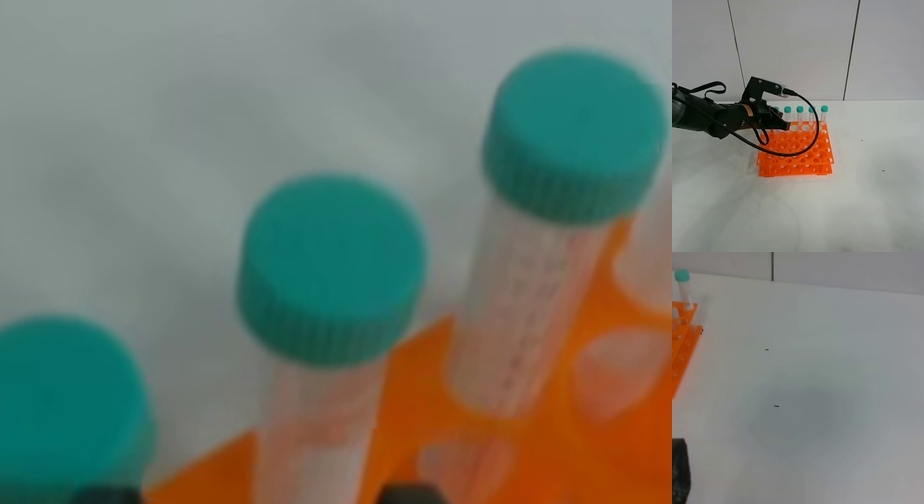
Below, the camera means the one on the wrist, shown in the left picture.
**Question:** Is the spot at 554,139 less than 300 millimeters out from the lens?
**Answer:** Yep.

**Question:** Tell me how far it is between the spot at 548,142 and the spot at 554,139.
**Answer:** 1 millimeter.

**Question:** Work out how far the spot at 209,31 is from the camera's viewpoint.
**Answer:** 323 millimeters.

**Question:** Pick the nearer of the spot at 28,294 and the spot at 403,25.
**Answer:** The spot at 28,294.

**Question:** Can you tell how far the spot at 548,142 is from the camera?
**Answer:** 154 millimeters.

